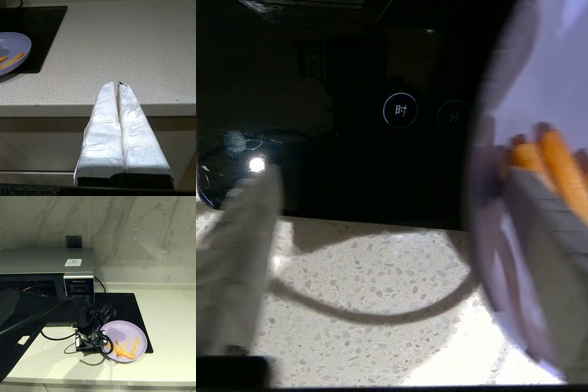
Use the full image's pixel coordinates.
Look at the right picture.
Find the distance between the surface at (497,102) and the camera. No need to be exact. Spell it out.
Thirteen centimetres.
What's the range from the camera to the surface at (327,277)? No need to be exact. Spell it out.
Fifteen centimetres.
So which is further, the surface at (559,115) or the surface at (197,43)?
The surface at (559,115).
Compute the depth of the surface at (270,138) in camera coordinates. No need to be exact. Spell it out.
Twelve centimetres.
How far off is the surface at (264,331) from whoever took this picture? No need to be exact. Spell it out.
Fifteen centimetres.
I'm wondering how far the surface at (386,97) is from the surface at (327,277). No need to be exact. Spell it out.
Eight centimetres.
How far off is the surface at (386,97) from whoever took this picture? No need to be exact. Spell it out.
Thirteen centimetres.
How far does the surface at (497,102) sit from the surface at (197,43)? No need to be exact. Spell it out.
Ten centimetres.
